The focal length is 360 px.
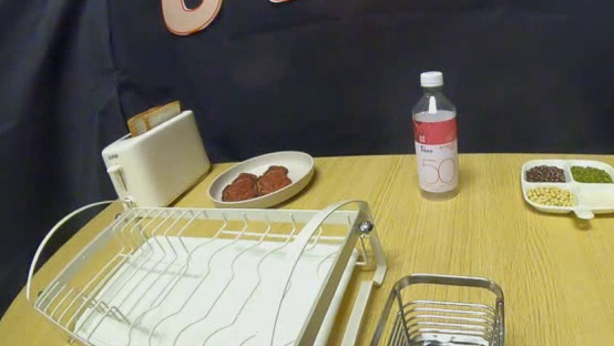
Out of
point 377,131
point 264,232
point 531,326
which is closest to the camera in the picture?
point 531,326

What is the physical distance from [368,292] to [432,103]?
0.882 ft

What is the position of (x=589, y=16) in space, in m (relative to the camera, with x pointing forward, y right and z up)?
(0.420, 0.425, 0.331)

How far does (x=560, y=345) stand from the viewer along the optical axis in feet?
0.637

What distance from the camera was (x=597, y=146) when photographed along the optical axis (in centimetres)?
50.0

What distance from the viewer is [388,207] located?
0.477m

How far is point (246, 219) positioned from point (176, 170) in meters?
0.336

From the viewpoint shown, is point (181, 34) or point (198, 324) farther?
point (181, 34)

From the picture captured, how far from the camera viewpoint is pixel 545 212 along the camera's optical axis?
1.202 ft

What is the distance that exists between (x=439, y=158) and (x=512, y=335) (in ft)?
0.894

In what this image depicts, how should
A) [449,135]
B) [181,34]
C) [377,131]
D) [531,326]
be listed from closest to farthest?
[531,326] < [449,135] < [377,131] < [181,34]

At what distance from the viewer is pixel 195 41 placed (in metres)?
0.835

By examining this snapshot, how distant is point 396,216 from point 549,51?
416 millimetres

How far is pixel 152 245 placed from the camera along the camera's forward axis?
51.3cm

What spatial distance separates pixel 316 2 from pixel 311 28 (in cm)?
6.1

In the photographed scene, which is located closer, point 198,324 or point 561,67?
point 198,324

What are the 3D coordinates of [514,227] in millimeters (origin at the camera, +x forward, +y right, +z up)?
(357, 232, -70)

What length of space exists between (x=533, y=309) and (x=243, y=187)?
0.494 metres

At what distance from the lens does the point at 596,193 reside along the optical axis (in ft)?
1.141

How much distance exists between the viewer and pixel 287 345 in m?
0.273

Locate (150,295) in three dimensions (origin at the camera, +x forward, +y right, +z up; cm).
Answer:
(39.7, -20.7, -15.5)

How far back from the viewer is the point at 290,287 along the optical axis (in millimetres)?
344

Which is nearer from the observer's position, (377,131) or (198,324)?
(198,324)
